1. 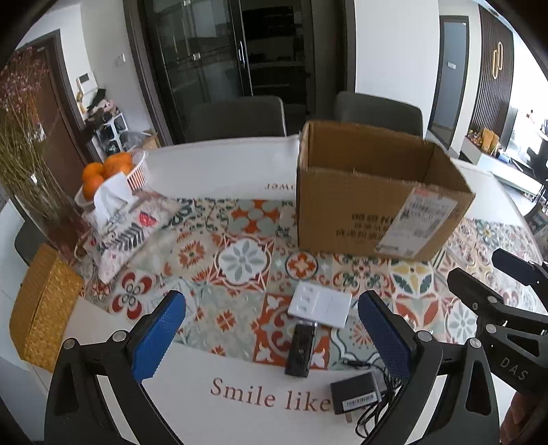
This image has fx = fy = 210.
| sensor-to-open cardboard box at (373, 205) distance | 23 cm. |
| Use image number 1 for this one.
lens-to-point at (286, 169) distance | 48 cm. |
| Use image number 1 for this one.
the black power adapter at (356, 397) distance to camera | 16 cm. |
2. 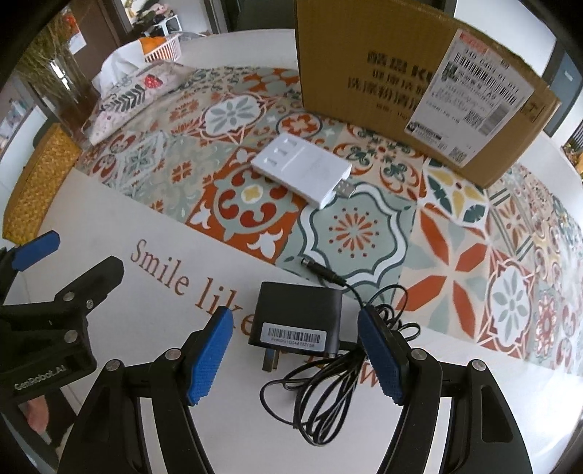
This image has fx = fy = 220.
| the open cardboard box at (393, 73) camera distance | 13 cm. |
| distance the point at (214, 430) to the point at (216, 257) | 14 cm. |
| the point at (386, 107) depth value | 17 cm. |
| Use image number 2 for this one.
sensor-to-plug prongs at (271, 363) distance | 13 cm. |
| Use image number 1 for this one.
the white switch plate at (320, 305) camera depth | 25 cm. |
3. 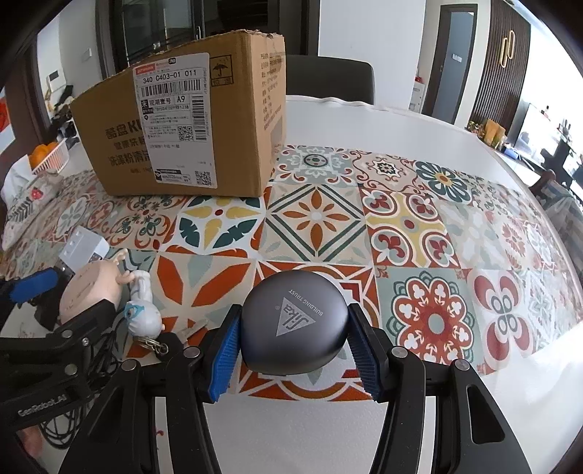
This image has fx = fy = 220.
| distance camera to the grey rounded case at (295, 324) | 10 cm. |
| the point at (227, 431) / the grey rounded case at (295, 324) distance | 8 cm. |
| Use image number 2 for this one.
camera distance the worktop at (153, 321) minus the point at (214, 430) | 3 cm. |
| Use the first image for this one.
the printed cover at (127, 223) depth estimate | 33 cm. |
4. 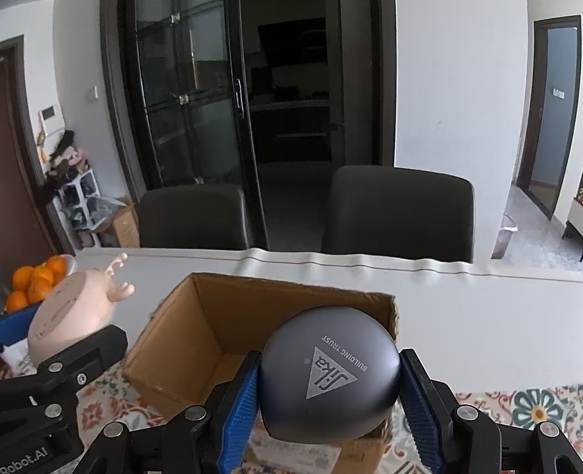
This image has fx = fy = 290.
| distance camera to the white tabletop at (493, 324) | 38 cm. |
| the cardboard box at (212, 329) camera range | 37 cm. |
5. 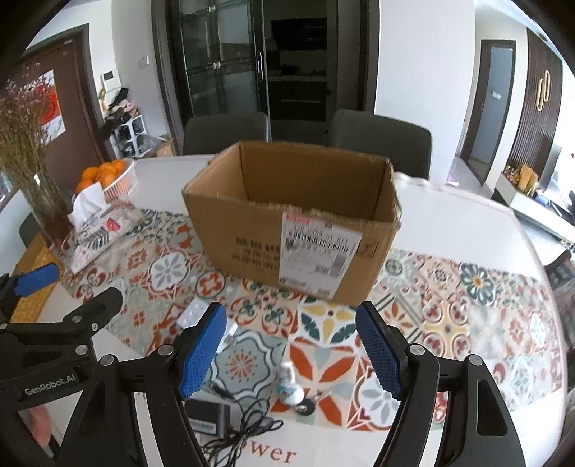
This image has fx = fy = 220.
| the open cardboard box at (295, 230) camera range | 21 cm. |
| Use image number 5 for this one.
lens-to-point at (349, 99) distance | 125 cm. |
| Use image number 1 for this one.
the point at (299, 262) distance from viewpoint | 32 cm. |
